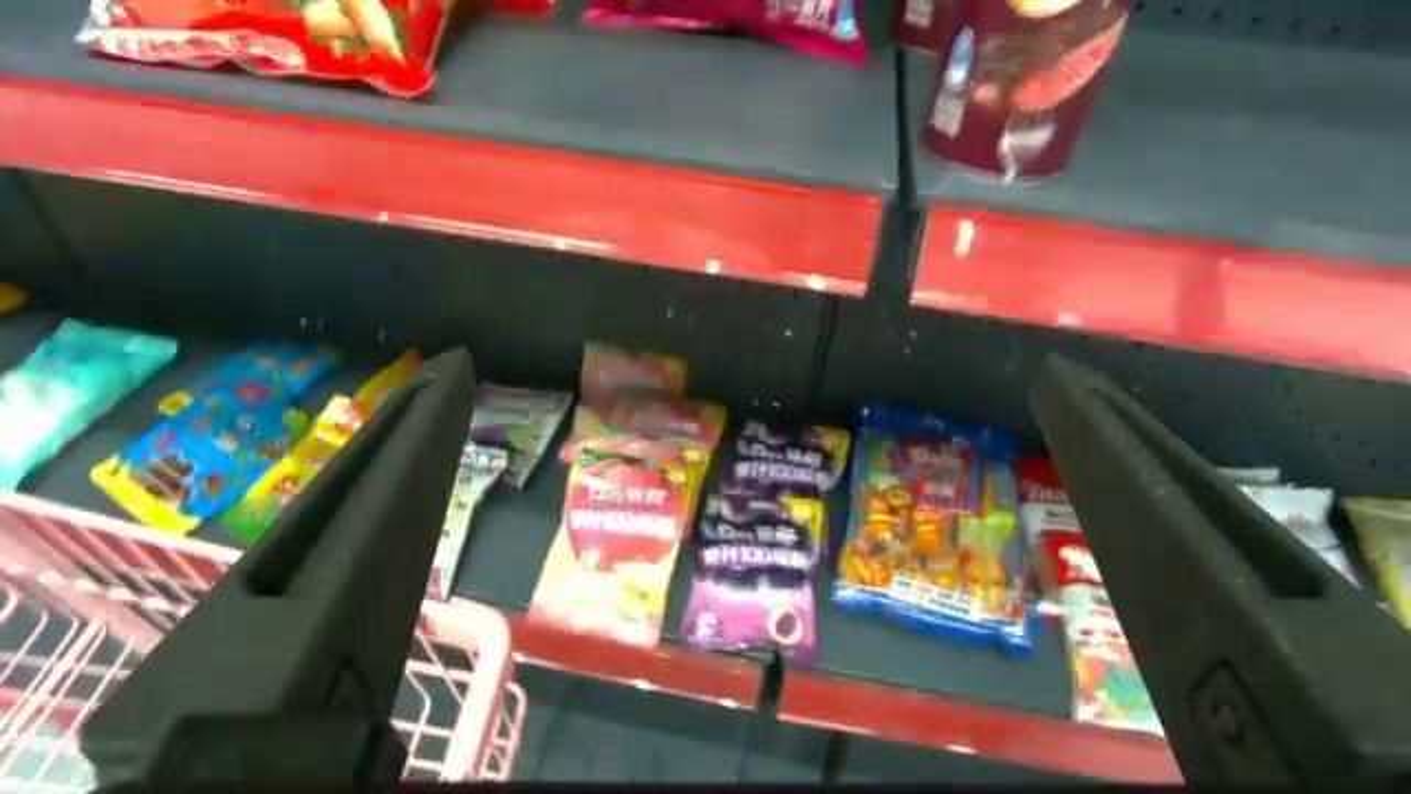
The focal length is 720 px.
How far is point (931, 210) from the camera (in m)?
0.285
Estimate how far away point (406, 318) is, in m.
0.790
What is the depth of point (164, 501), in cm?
66.1
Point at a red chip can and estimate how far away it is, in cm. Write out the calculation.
Pixel: (1026, 54)
Endpoints: (944, 44), (1094, 103)
Apparent size = √((1094 - 944)² + (103 - 44)²) = 161 px
Physical size ≈ 6.4 cm
Depth = focal length · physical size / apparent size = 720 · 6.4 / 161 = 28.6 cm
